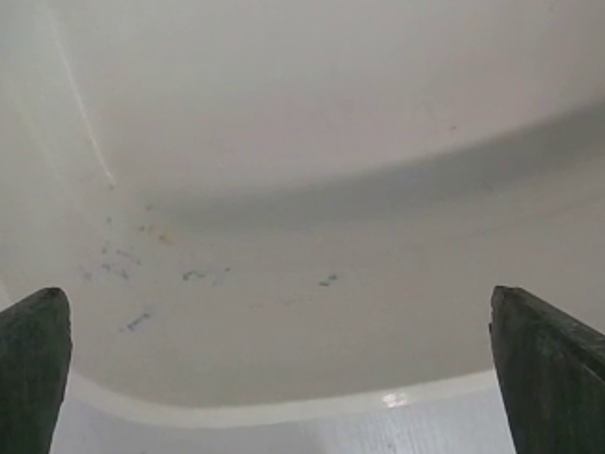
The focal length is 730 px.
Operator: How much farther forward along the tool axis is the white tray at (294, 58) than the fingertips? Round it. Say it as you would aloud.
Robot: twelve centimetres
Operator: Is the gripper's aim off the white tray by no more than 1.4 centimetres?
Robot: no
